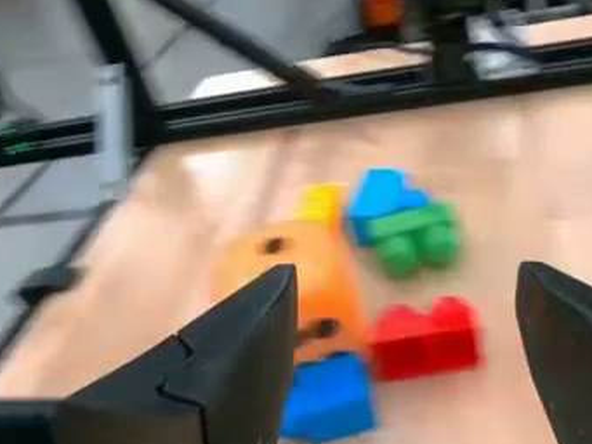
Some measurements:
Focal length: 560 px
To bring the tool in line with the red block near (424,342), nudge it right.
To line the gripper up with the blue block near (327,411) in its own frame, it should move 2.4 cm left and 16.3 cm down.
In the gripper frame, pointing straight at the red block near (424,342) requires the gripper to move down.
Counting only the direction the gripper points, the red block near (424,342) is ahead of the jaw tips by 17.8 cm.
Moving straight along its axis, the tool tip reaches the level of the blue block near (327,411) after 14.4 cm.
